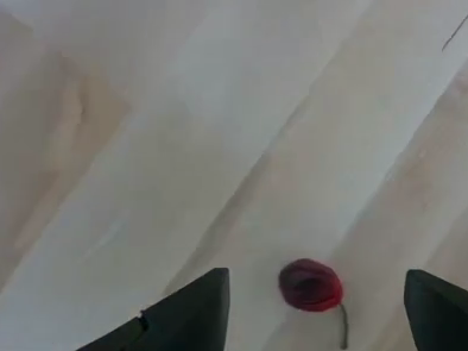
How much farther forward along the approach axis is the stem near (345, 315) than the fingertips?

4.3 cm.

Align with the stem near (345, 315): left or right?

Right.

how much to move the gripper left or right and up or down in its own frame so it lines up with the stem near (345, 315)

Right: 1.6 cm, down: 3.9 cm.

